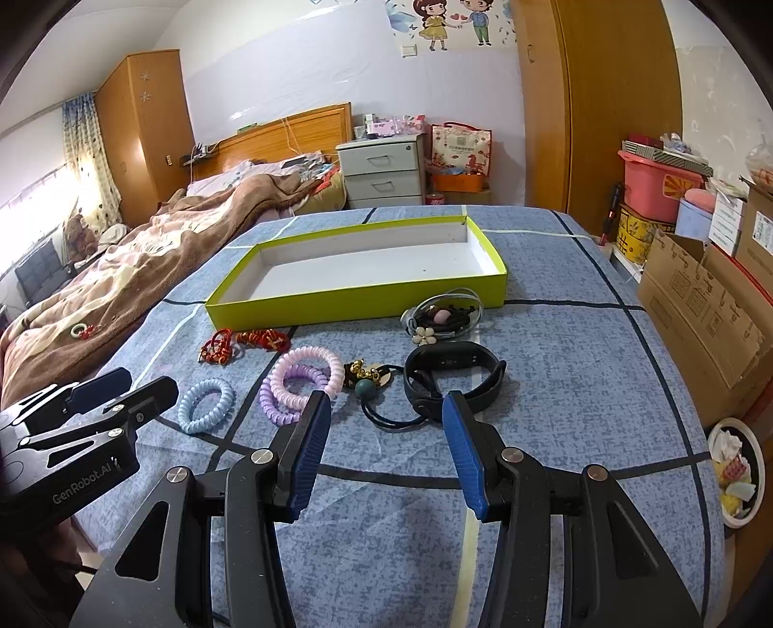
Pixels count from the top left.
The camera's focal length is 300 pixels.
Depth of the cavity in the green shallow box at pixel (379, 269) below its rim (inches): 1.2 inches
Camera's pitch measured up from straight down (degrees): 53°
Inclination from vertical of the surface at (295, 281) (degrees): 89°
